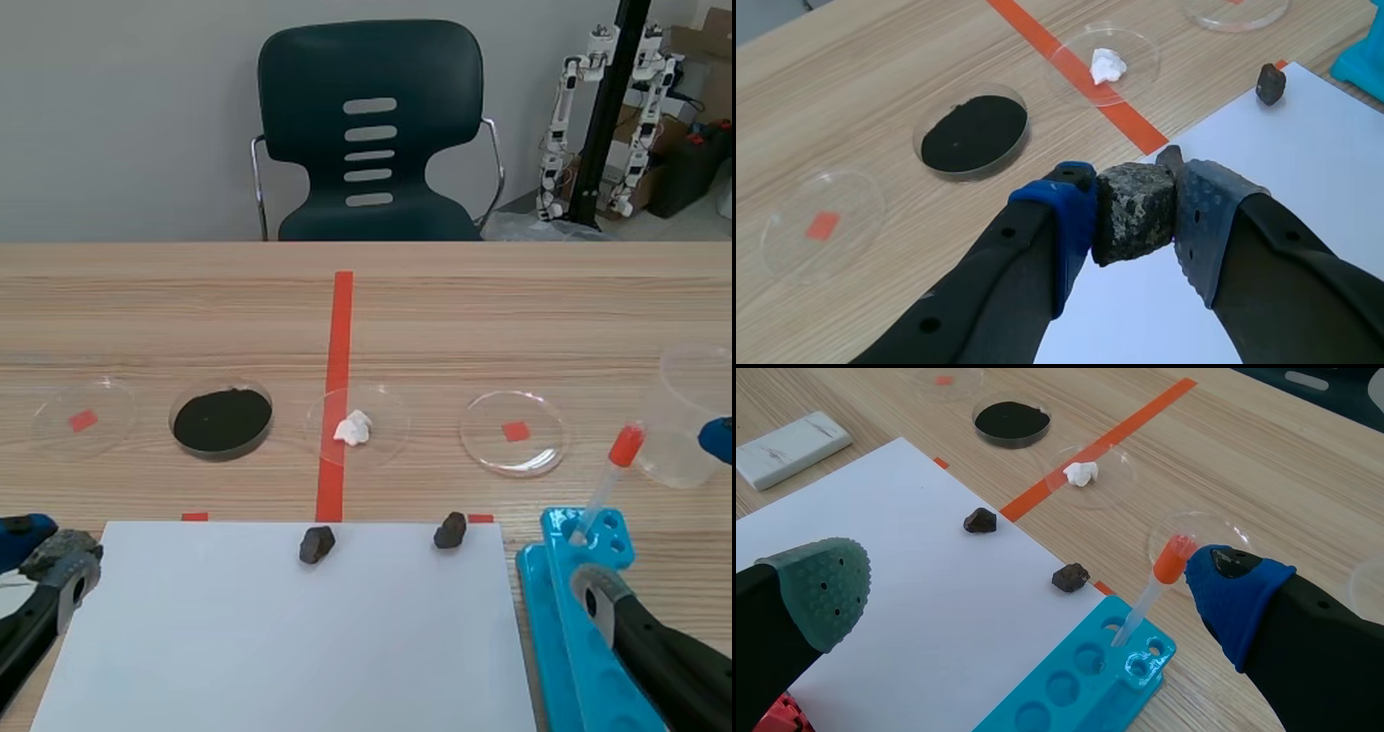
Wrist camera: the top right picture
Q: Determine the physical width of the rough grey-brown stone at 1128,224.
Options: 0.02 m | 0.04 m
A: 0.02 m
